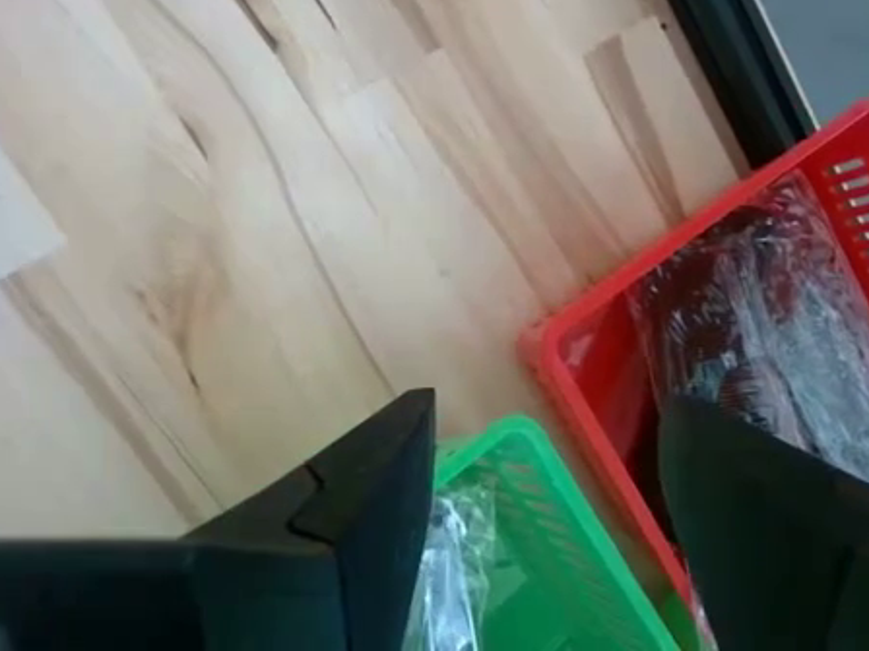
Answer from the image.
Query: Hey, the gripper's getting a bit close to the red basket at (x=584, y=349) — which way should it scoot sideways to back off?
Options: left | right
Result: left
Query: Compared to the green basket at (x=567, y=603), is the red basket at (x=584, y=349) down or up on screen?
Options: down | up
Result: up
Query: In the picture, do the jaws of the gripper sit to the left or to the right of the green basket at (x=567, y=603)?
Options: right | left
Result: left
